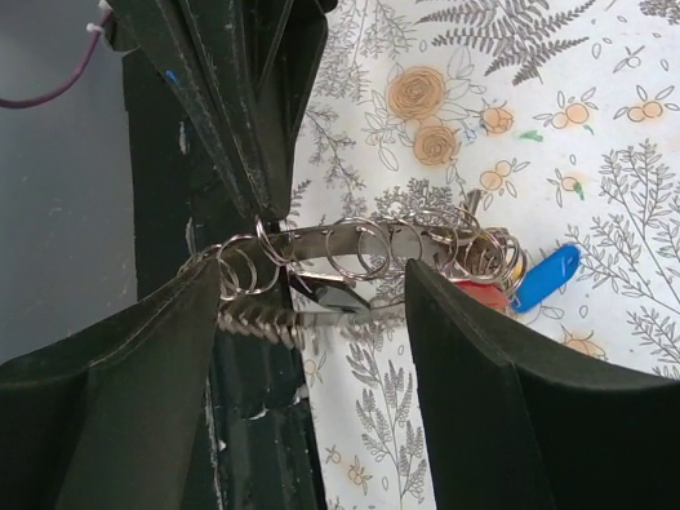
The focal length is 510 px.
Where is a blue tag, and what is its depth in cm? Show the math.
Pixel: (554, 271)
Opposite edges: (511, 304), (580, 252)
Size in the image = sqrt((580 - 511)^2 + (304 - 252)^2) = 86 px
True size ≈ 4.6 cm
Distance from the camera = focal length * true size / size in the image = 510 * 4.6 / 86 = 27.3 cm
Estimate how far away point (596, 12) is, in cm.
30.1
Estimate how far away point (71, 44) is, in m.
0.525
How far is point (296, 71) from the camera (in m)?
0.176
